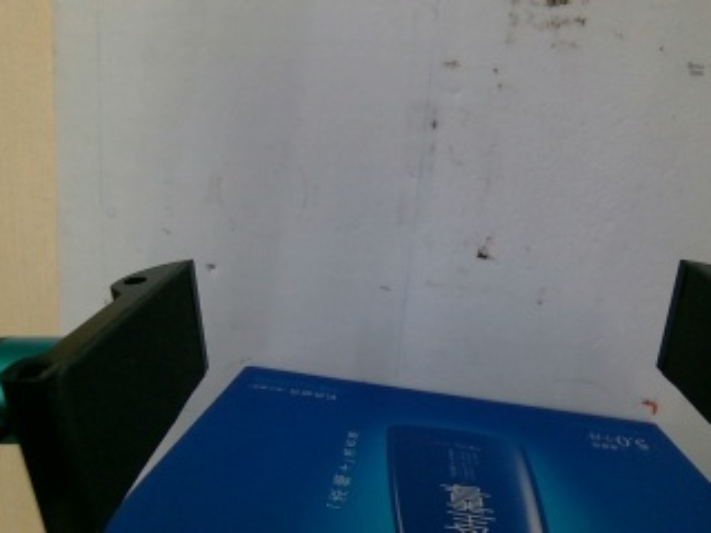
How much depth separates the point at [265, 420] from the point at [83, 96]? about 4.2 cm
how far the point at [265, 420] from the point at [83, 96] about 20.3 cm
Estimate depth: the point at [529, 61]. about 24.4 cm
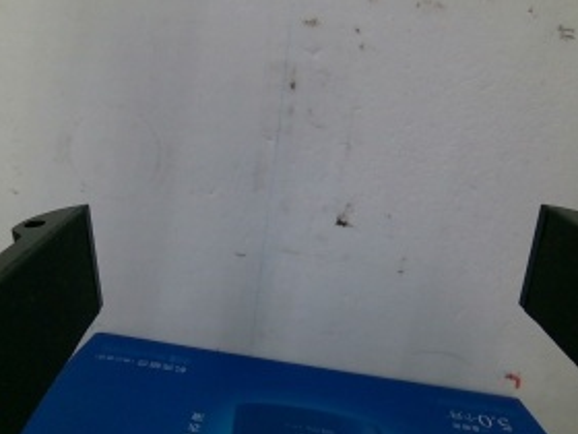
how far the point at [203, 75] from the point at [444, 178] about 13.7 cm
Estimate depth: the point at [482, 182]. about 23.9 cm
